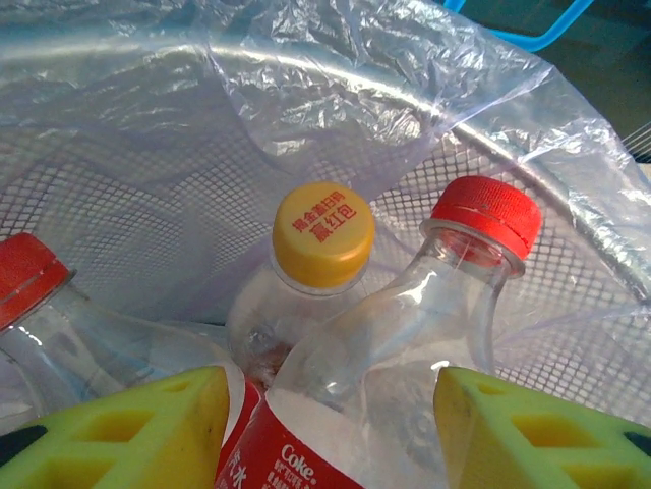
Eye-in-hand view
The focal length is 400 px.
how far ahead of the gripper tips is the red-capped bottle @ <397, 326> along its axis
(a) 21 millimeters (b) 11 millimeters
(a) 21 millimeters
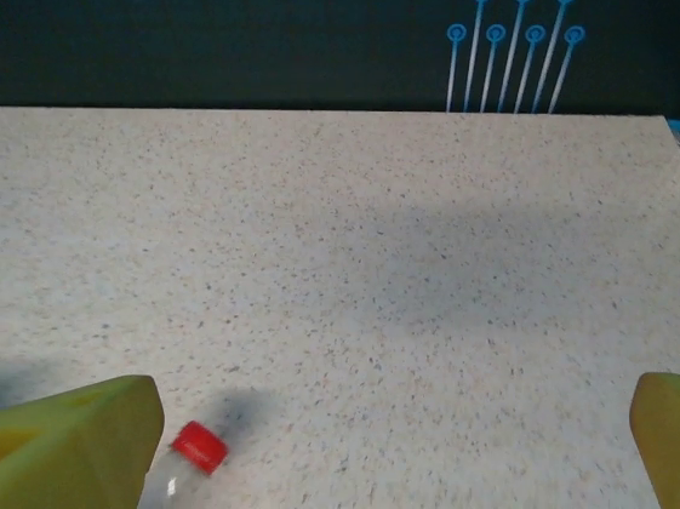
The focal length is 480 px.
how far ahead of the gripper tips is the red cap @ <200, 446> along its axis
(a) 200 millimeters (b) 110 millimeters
(b) 110 millimeters
